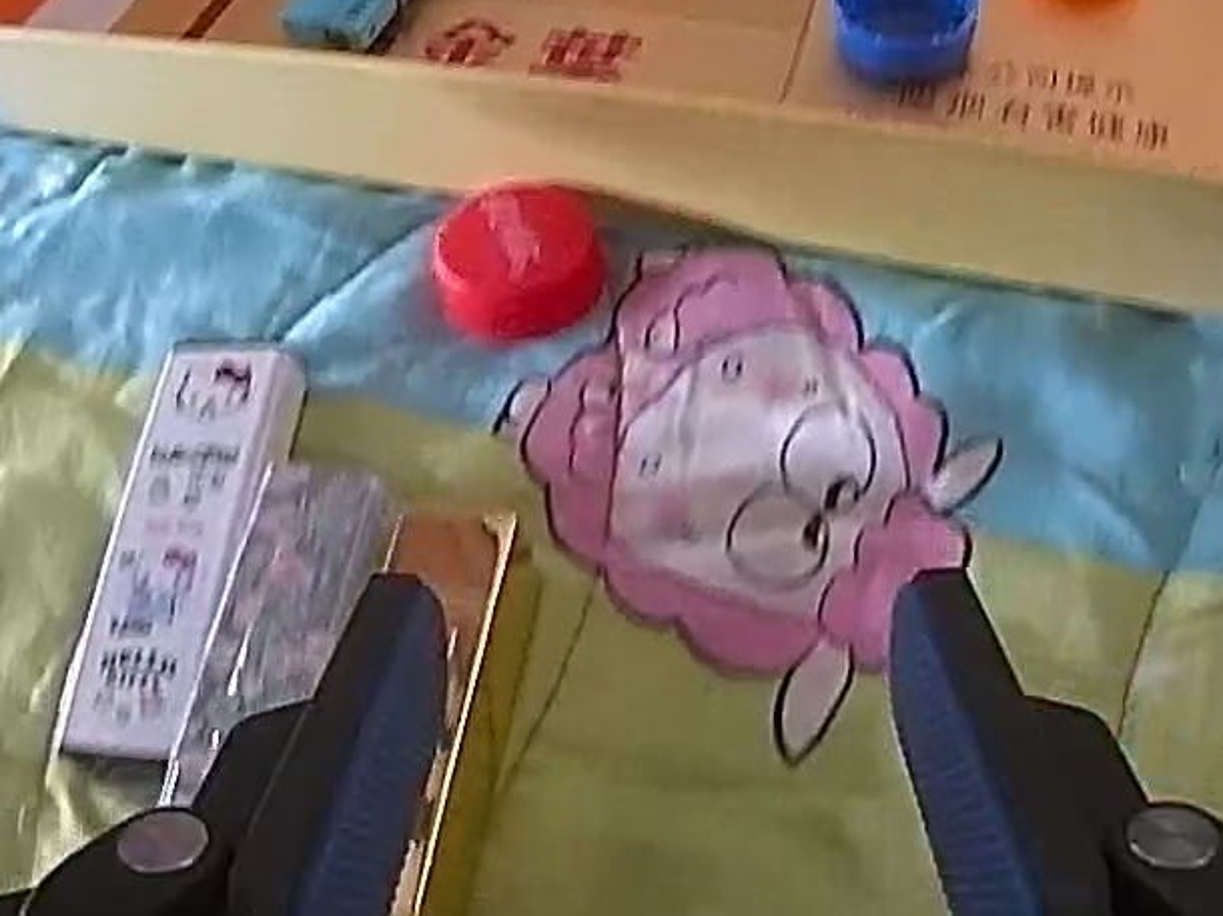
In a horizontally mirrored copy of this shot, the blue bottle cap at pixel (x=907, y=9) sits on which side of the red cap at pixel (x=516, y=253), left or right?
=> left
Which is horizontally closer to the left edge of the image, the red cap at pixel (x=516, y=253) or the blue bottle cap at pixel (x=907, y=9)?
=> the red cap
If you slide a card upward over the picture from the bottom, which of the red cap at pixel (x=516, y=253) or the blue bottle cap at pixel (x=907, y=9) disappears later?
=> the blue bottle cap
